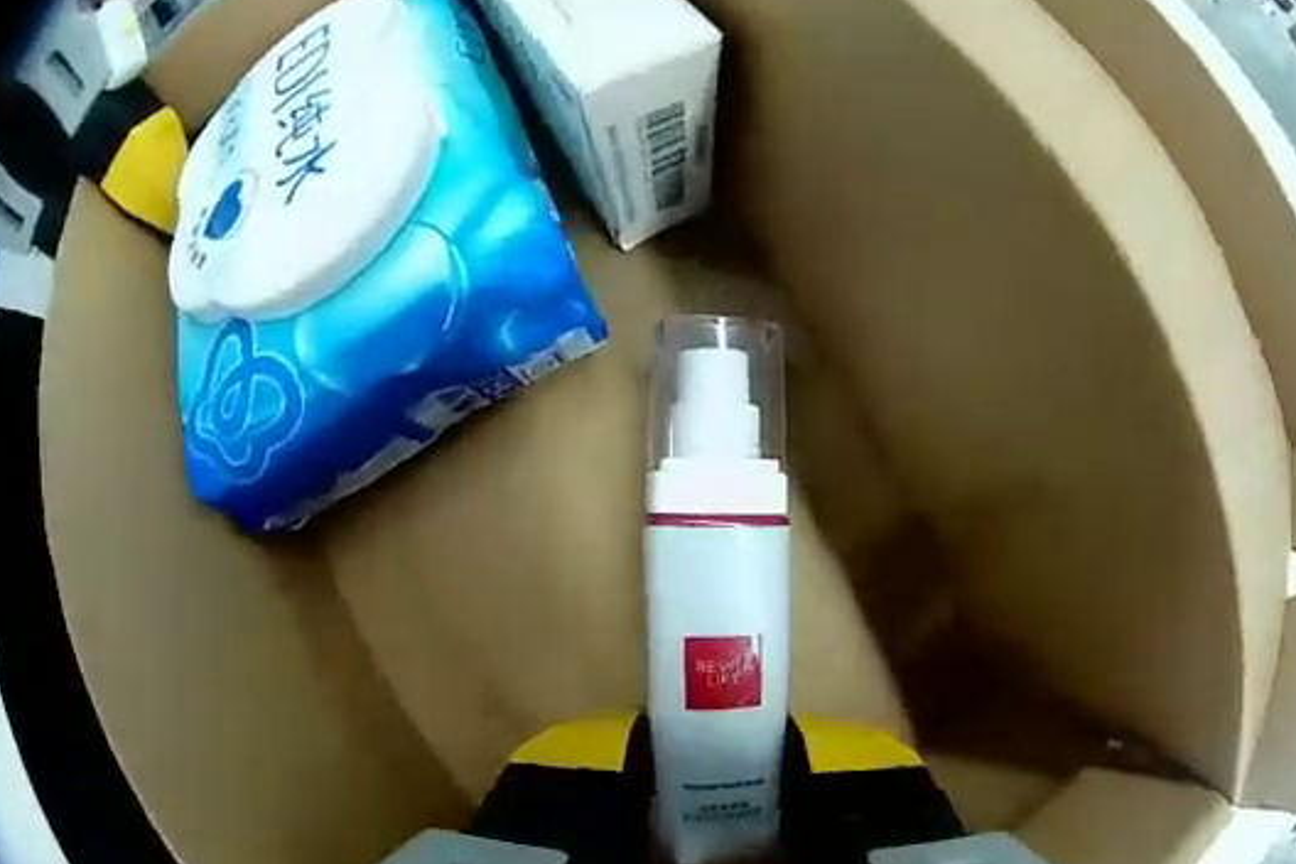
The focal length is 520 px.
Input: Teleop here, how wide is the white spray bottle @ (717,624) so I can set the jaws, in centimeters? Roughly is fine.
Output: 3
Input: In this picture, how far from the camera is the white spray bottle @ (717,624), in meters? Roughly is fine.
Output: 0.10
